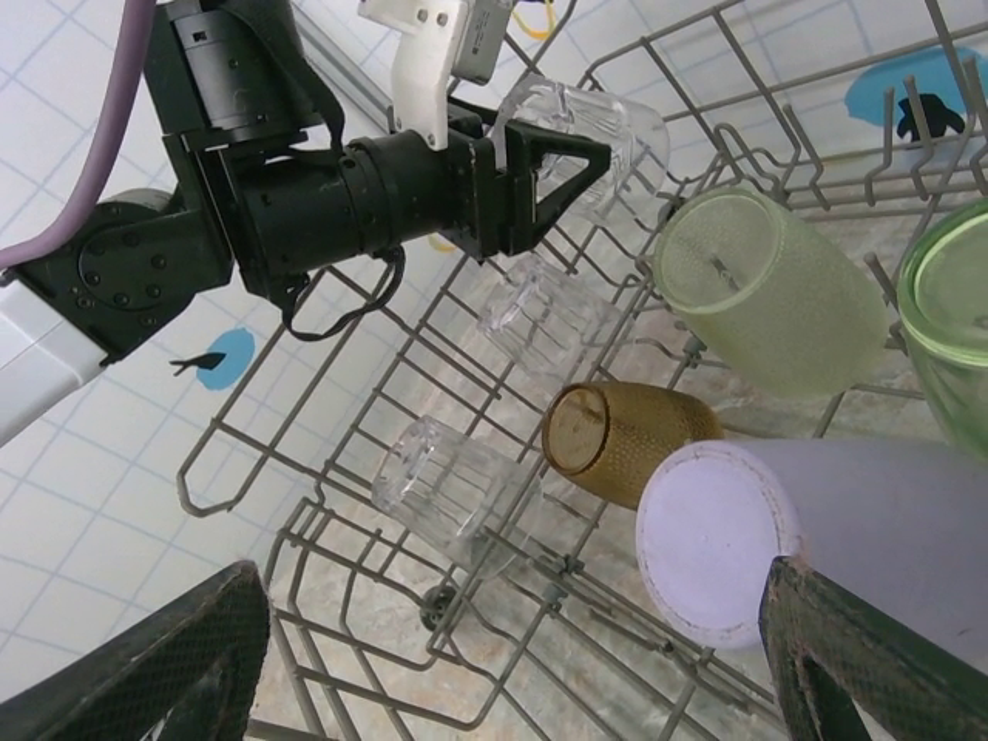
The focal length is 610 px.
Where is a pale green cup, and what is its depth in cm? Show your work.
Location: (764, 286)
Edge pixels: (718, 355), (823, 237)
Size in pixels = √((823 - 718)² + (355 - 237)²) = 158 px
Actual size ≈ 6.7 cm
Distance from the camera = focal length · actual size / size in pixels = 610 · 6.7 / 158 = 25.9 cm
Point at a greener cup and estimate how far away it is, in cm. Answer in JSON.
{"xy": [950, 301], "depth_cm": 19.8}
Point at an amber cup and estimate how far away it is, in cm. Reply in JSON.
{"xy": [625, 440], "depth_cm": 29.5}
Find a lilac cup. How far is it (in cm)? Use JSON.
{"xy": [803, 533], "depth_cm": 15.9}
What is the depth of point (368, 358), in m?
0.836
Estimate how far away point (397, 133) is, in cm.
31.4
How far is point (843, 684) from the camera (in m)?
0.072
